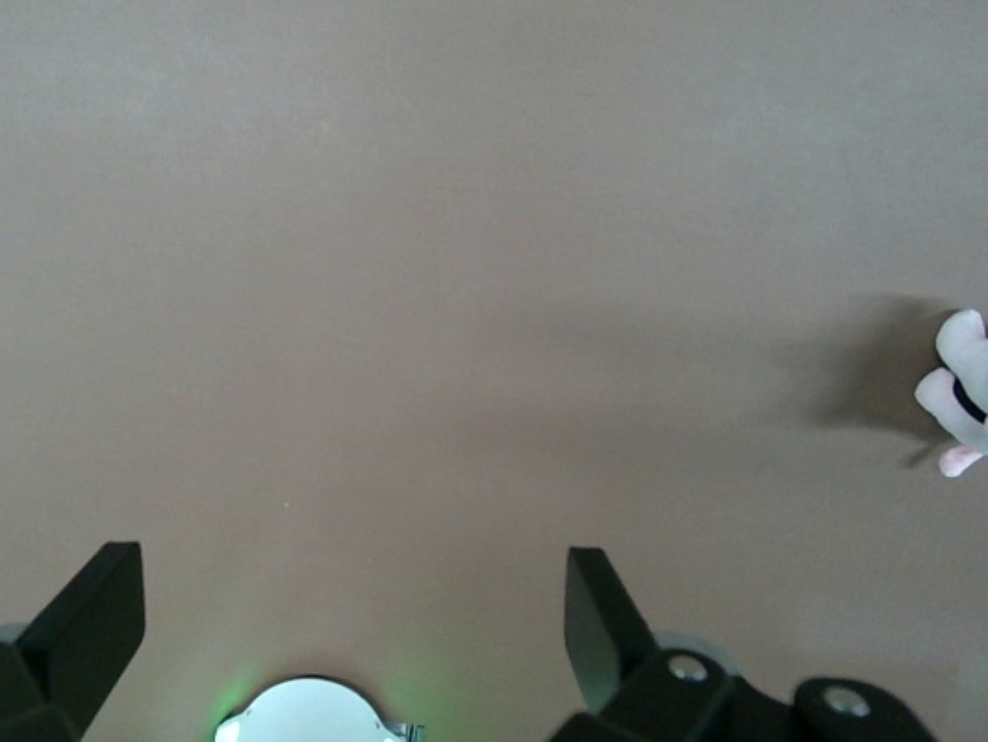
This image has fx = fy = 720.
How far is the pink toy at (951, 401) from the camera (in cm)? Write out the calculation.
Actual size ~ 13.8 cm
Opposite edges: (951, 316), (951, 475)
Size in the image = 475 - 316 = 159 px
Depth = focal length * actual size / size in the image = 720 * 13.8 / 159 = 62.5 cm
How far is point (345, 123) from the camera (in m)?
0.578
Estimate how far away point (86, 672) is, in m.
0.124
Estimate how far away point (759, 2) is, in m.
0.553
